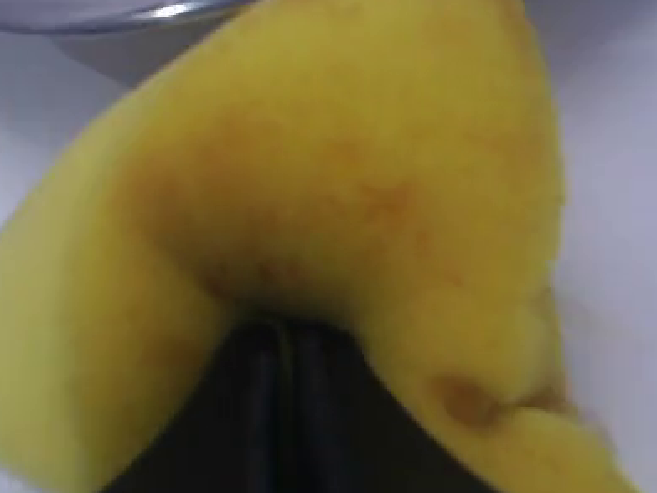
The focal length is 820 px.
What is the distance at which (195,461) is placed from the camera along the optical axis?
0.258 ft

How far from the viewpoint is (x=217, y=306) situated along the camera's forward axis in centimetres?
12.2

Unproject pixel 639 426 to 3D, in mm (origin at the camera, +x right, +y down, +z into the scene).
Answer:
(40, 23, 112)

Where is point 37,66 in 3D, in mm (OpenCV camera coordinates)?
(-53, -33, 147)

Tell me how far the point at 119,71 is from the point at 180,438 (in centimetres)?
8.0

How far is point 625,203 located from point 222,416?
0.204ft

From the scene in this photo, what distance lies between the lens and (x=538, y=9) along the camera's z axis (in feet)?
0.395

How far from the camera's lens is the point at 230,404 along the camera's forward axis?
0.298 feet

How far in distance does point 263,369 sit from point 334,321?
2.3 cm

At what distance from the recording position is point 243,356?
0.103 meters

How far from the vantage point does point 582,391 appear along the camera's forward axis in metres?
0.114

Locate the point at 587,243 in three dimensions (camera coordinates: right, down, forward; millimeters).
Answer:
(35, 0, 115)

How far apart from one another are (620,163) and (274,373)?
0.055 metres

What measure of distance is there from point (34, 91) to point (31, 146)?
10mm

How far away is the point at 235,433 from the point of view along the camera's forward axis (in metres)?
0.085

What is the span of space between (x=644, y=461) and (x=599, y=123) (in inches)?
1.77

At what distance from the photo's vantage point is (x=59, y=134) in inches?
5.69

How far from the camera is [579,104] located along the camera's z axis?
0.117 m
